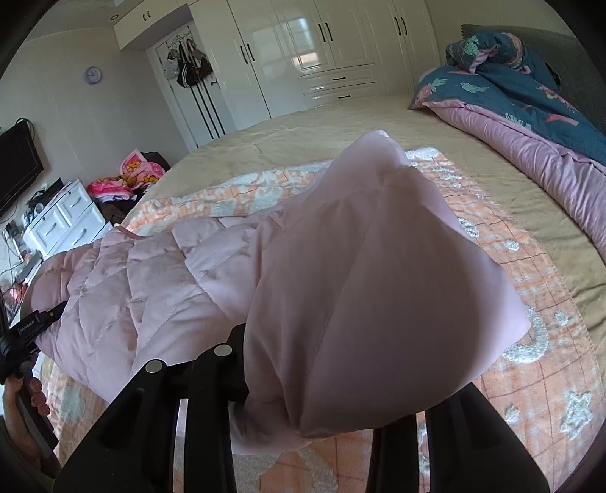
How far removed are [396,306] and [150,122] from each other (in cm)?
316.7

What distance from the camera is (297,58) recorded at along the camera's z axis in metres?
1.710

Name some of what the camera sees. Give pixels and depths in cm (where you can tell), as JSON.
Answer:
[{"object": "beige bedspread", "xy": [303, 144], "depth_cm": 74.5}, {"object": "jacket", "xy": [151, 280]}]

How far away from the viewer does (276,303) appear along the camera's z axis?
0.290 feet

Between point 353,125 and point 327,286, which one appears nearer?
point 327,286

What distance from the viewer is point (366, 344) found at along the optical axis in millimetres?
61

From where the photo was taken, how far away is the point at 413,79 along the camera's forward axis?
174.3 centimetres

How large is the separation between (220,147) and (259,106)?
133.7cm

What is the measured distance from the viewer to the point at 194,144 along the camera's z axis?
2840 millimetres

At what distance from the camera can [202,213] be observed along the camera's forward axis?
0.528 metres

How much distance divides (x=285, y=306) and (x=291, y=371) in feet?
0.081

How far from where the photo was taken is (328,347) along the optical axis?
66 millimetres

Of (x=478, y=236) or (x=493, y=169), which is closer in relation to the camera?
(x=478, y=236)

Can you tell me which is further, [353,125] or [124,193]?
[124,193]

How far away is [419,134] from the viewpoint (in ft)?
1.973

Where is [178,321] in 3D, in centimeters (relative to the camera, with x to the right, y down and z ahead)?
(-7.5, 4.4, 12.4)

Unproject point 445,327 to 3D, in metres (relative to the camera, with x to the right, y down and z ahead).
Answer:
(0.039, 0.021, 0.052)

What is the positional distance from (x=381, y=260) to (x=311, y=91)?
8.083 feet
